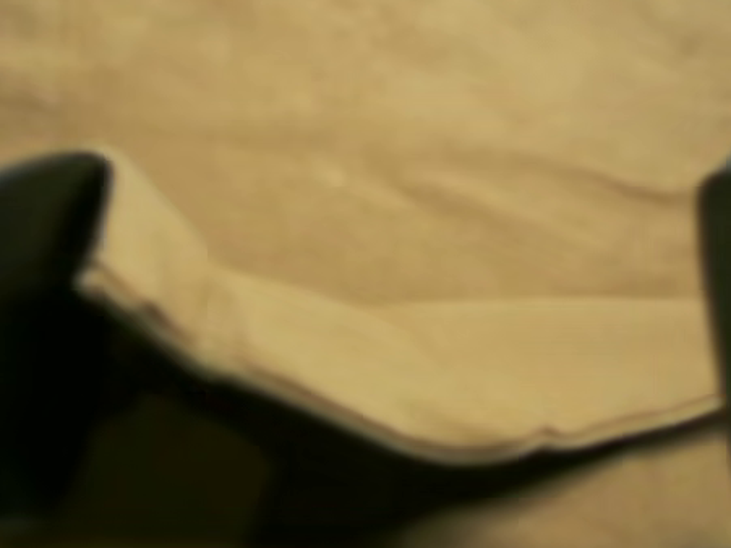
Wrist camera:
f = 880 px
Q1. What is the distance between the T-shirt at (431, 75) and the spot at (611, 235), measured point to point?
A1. 7.2 centimetres

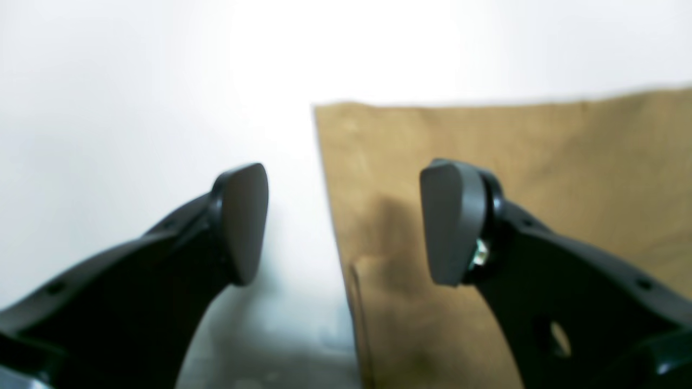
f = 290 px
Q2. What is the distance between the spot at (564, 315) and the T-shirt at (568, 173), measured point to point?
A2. 14.5 centimetres

